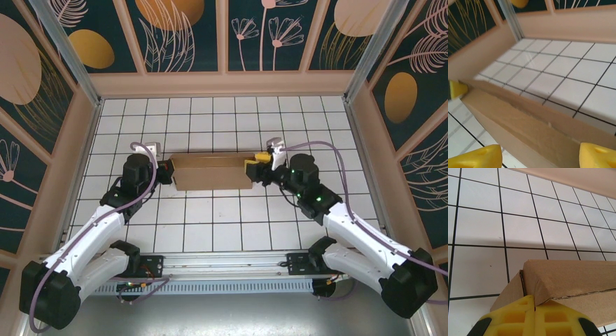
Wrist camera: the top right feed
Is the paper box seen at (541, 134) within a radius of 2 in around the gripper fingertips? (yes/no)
No
